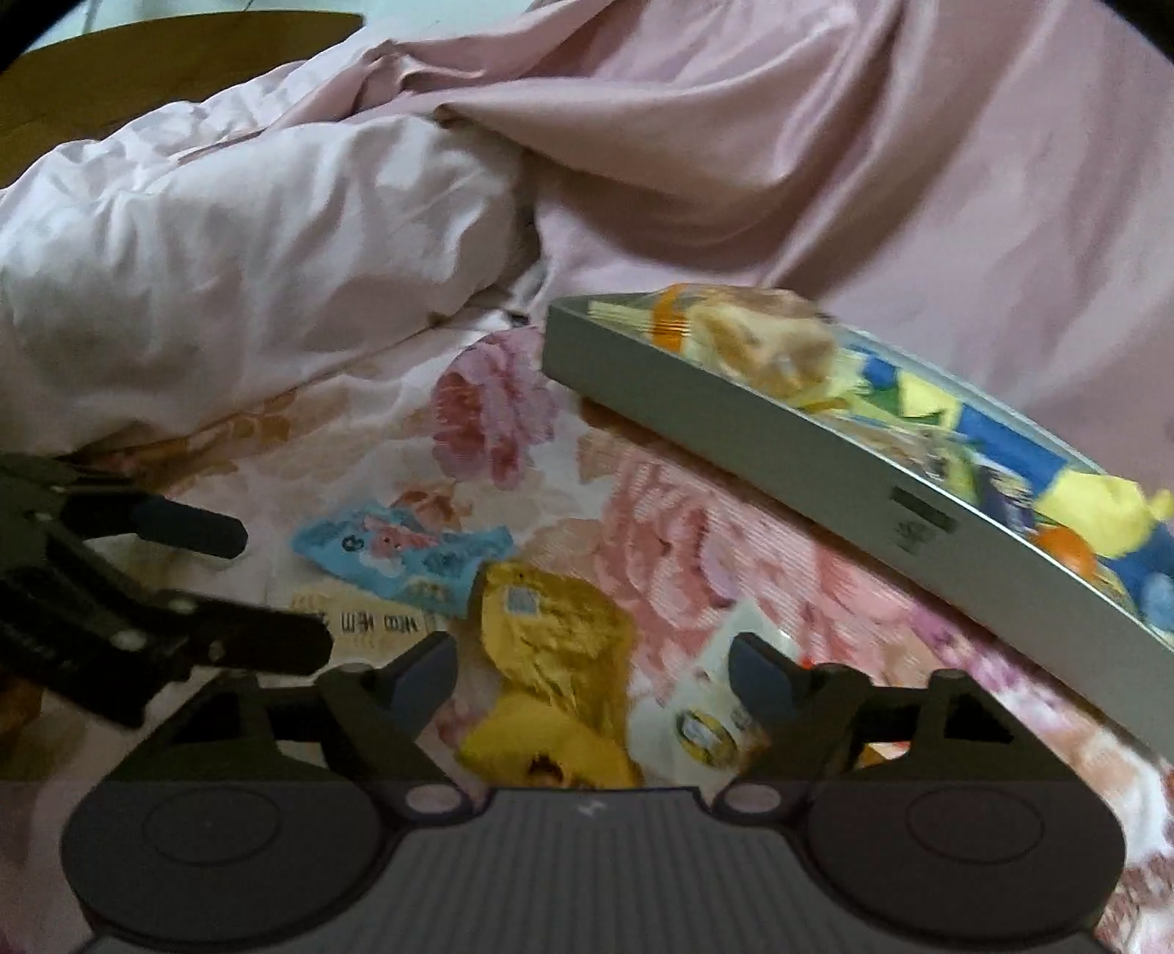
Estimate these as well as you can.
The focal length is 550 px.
I'd like the distance from the camera to the yellow biscuit packet @ column 556, row 637. -> About 19.4 centimetres.
How far off is the floral bedspread @ column 450, row 425 from the yellow biscuit packet @ column 556, row 637? -> About 14.1 centimetres.
Ignore everything else; how wide is the yellow biscuit packet @ column 556, row 637? -> About 6.2 centimetres.
